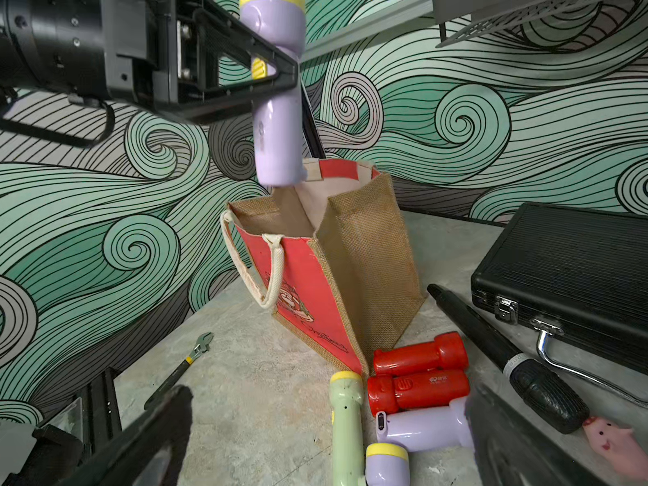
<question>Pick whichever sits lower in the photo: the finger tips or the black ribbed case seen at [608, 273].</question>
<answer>the finger tips</answer>
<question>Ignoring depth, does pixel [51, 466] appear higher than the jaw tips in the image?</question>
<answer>no</answer>
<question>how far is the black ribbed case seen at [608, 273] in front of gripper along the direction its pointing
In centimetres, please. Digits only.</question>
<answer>22.7</answer>
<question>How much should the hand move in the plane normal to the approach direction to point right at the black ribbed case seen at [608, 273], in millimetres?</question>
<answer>349 right, 95 down</answer>
